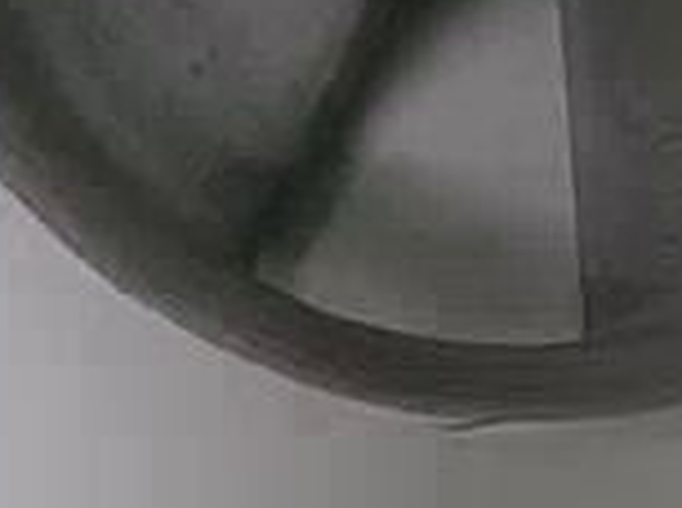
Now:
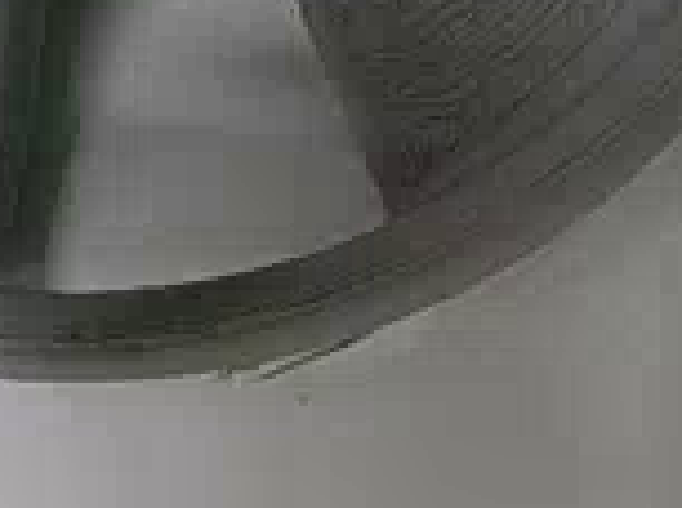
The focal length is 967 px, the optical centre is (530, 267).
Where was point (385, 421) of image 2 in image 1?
[516, 491]
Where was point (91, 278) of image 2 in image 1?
[318, 290]
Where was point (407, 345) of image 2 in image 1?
[556, 434]
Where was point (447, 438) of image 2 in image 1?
out of view
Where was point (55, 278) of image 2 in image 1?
[290, 280]
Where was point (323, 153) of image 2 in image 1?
[542, 251]
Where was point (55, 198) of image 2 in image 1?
[312, 214]
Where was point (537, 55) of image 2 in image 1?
out of view
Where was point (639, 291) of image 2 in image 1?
out of view
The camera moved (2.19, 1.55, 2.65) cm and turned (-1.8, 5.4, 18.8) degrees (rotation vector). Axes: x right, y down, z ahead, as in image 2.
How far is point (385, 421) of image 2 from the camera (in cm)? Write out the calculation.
In image 1: (516, 491)
Lens distortion: small
Corrected for the turn = (516, 491) rotated by (1.8, -5.4, -18.8) degrees = (494, 468)
Shift in x = 494 - 385 = 109 px
Pixels from centre = 494 - 530 = -36 px
Depth = (focal length · move right - pixels from centre · move ahead) / shift = (967 · 2.19 - (-36) · 2.65) / 109 = (2117.73 - (-95.4)) / 109 = 2213.13 / 109 = 20.3 cm
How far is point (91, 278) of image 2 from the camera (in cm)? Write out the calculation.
In image 1: (318, 290)
Lens distortion: small
Corrected for the turn = (318, 290) rotated by (1.8, -5.4, -18.8) degrees = (237, 344)
Shift in x = 237 - 91 = 146 px
Pixels from centre = 237 - 530 = -293 px
Depth = (focal length · move right - pixels from centre · move ahead) / shift = (967 · 2.19 - (-293) · 2.65) / 146 = (2117.73 - (-776.45)) / 146 = 2894.18 / 146 = 19.8 cm
